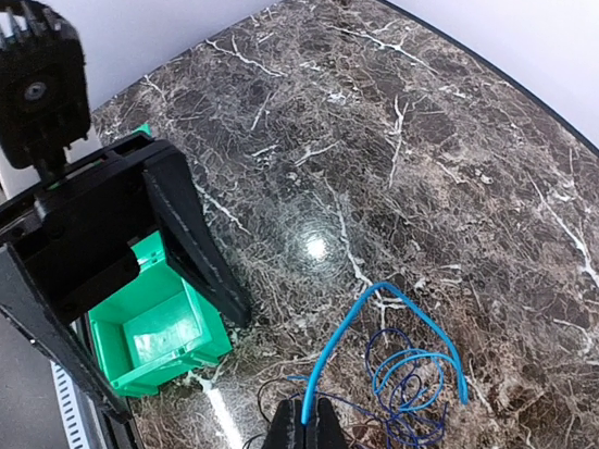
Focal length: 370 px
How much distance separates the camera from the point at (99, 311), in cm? 40.5cm
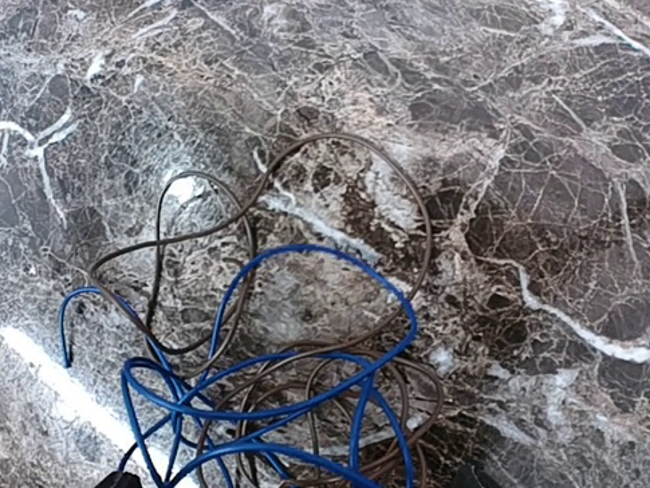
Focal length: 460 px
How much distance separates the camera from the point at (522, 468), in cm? 13.2cm
